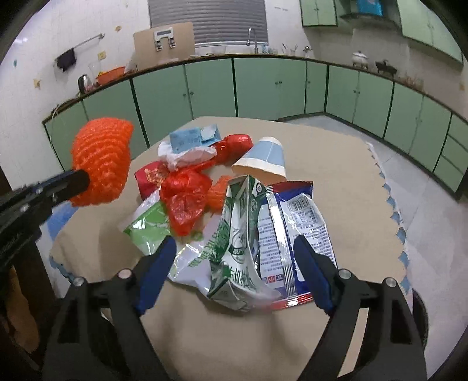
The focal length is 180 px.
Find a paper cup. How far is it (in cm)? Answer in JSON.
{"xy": [264, 159], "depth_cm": 26.4}
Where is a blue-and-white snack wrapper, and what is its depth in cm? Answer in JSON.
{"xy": [295, 222], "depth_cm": 18.4}
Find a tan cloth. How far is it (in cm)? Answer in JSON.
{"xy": [336, 164], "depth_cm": 30.8}
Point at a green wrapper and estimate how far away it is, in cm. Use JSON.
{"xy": [149, 225], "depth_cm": 19.8}
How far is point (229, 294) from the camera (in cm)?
12.2
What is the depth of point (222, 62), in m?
1.24
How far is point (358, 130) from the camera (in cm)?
170.7
